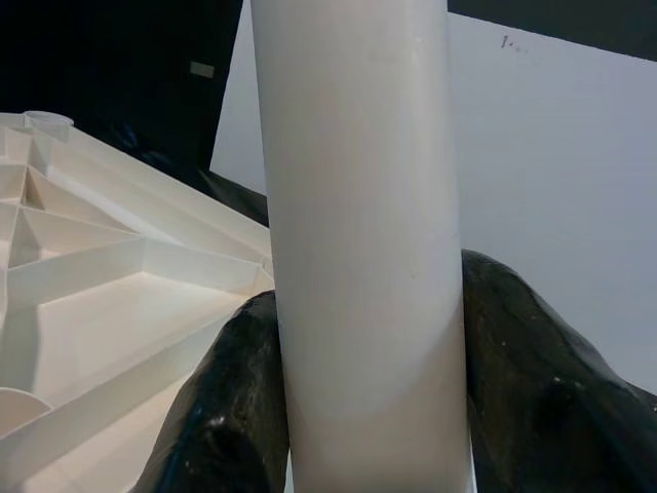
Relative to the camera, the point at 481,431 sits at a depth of 2.8 inches.
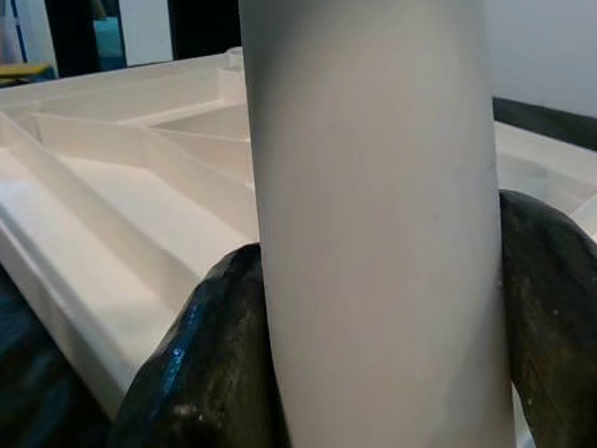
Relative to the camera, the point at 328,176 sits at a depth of 2.6 inches.
